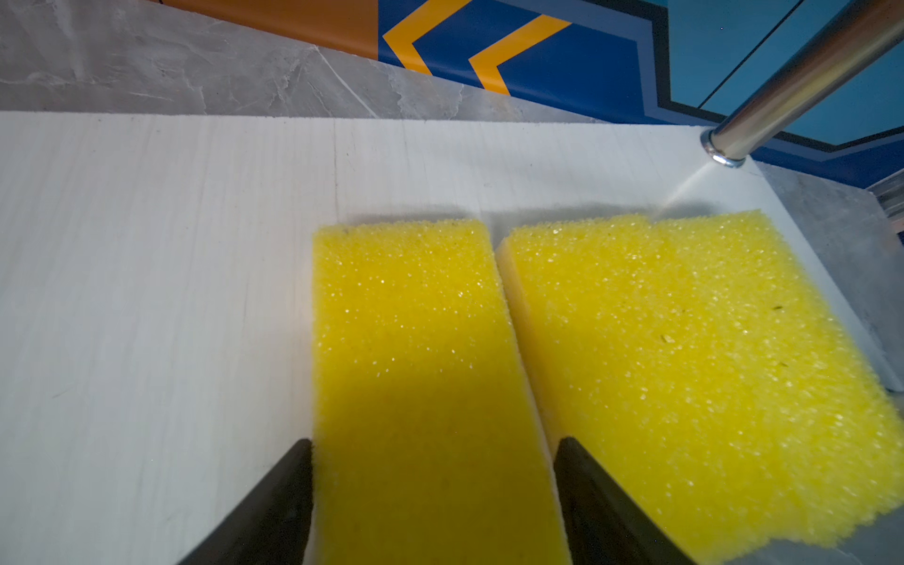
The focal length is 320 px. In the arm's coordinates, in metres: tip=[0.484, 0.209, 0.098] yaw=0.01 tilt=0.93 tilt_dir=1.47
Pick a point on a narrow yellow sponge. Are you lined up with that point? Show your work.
Narrow yellow sponge: at (415, 343)
Going straight down, the gripper lands at: (438, 455)
Gap right in the picture: about -0.008 m
Gap up in the picture: about 0.031 m
Picture right, in the arm's axes = (cos(yaw), sin(yaw)) = (cos(0.01), sin(0.01)) = (1.000, 0.010)
Picture up, in the arm's axes = (-sin(yaw), cos(yaw)) = (-0.010, 1.000)
Move = gap right * picture right + gap up * picture up = -0.008 * (1.000, 0.010) + 0.031 * (-0.010, 1.000) = (-0.008, 0.031) m
New position = tip + move = (0.484, 0.209) + (-0.008, 0.031) = (0.476, 0.240) m
Distance to move = sqrt((-0.008)^2 + 0.031^2) = 0.032 m
Lined up (within 0.02 m)? 0.032 >= 0.02, so no
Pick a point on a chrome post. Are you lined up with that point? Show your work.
Chrome post: at (792, 83)
Going straight down, the gripper lands at: (438, 455)
Gap right in the picture: about 0.189 m
Gap up in the picture: about 0.163 m
Picture right, in the arm's axes = (cos(yaw), sin(yaw)) = (cos(0.01), sin(0.01)) = (1.000, 0.010)
Picture up, in the arm's axes = (-sin(yaw), cos(yaw)) = (-0.010, 1.000)
Move = gap right * picture right + gap up * picture up = 0.189 * (1.000, 0.010) + 0.163 * (-0.010, 1.000) = (0.187, 0.165) m
New position = tip + move = (0.484, 0.209) + (0.187, 0.165) = (0.671, 0.374) m
Distance to move = sqrt(0.187^2 + 0.165^2) = 0.249 m
Lined up (within 0.02 m)? 0.249 >= 0.02, so no
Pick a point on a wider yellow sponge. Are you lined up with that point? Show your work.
Wider yellow sponge: at (685, 366)
Going straight down, the gripper lands at: (438, 455)
Gap right in the picture: about 0.092 m
Gap up in the picture: about 0.026 m
Picture right, in the arm's axes = (cos(yaw), sin(yaw)) = (cos(0.01), sin(0.01)) = (1.000, 0.010)
Picture up, in the arm's axes = (-sin(yaw), cos(yaw)) = (-0.010, 1.000)
Move = gap right * picture right + gap up * picture up = 0.092 * (1.000, 0.010) + 0.026 * (-0.010, 1.000) = (0.092, 0.027) m
New position = tip + move = (0.484, 0.209) + (0.092, 0.027) = (0.576, 0.236) m
Distance to move = sqrt(0.092^2 + 0.027^2) = 0.096 m
Lined up (within 0.02 m)? 0.096 >= 0.02, so no
